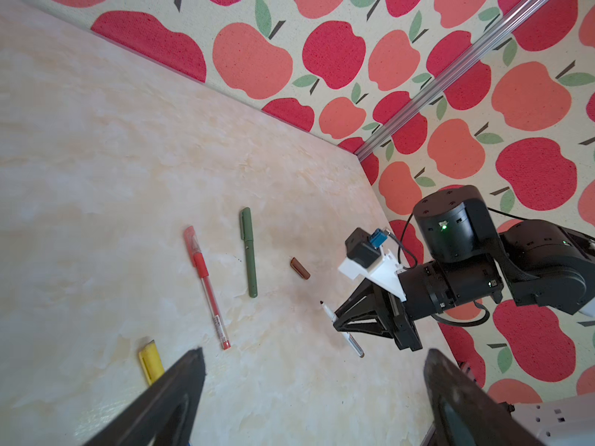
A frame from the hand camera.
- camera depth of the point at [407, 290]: 278 millimeters.
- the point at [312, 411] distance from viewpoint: 332 millimeters.
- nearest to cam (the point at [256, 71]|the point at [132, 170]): The point at [132, 170].
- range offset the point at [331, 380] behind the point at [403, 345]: 100 millimeters.
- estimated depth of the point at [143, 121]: 378 millimeters.
